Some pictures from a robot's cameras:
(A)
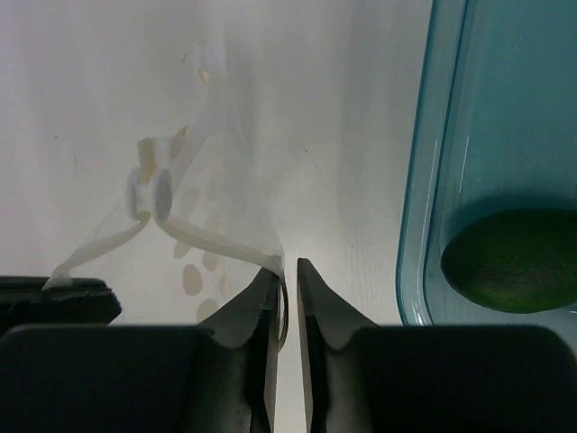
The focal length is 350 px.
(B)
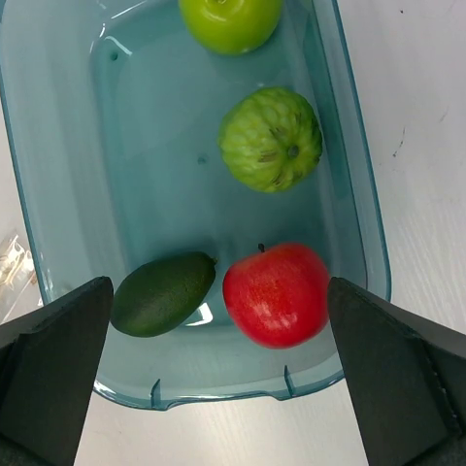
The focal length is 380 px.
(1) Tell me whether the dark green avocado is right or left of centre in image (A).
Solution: Right.
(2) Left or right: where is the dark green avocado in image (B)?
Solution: Left.
